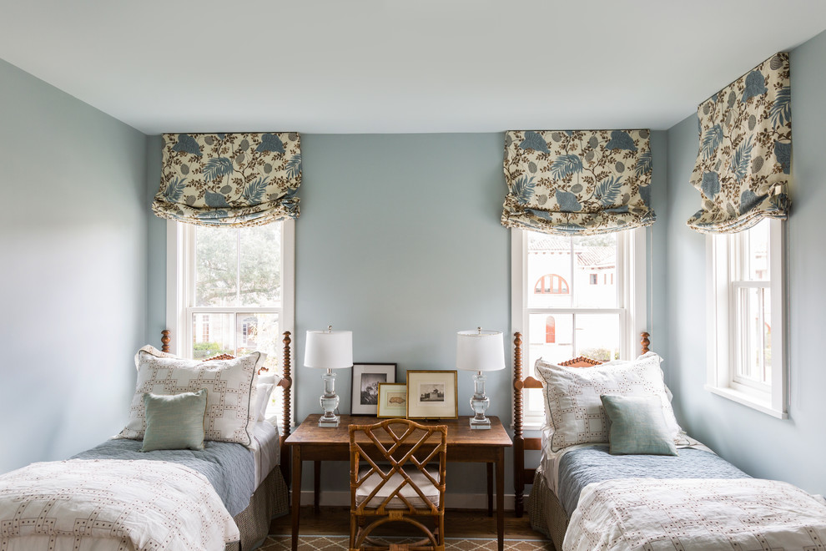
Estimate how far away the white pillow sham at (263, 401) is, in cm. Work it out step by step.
Opposite edges: (267, 383), (255, 421)
True size ≈ 25.4 cm
Size in the image = √((267 − 255)² + (421 − 383)²) = 40 px
Focal length ≈ 540 px
Depth = focal length × true size / size in the image = 540 × 25.4 / 40 = 342.9 cm
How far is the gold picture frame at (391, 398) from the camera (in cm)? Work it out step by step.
Opposite edges: (391, 382), (391, 417)
True size ≈ 23.0 cm
Size in the image = 417 − 382 = 35 px
Depth = focal length × true size / size in the image = 540 × 23.0 / 35 = 354.9 cm
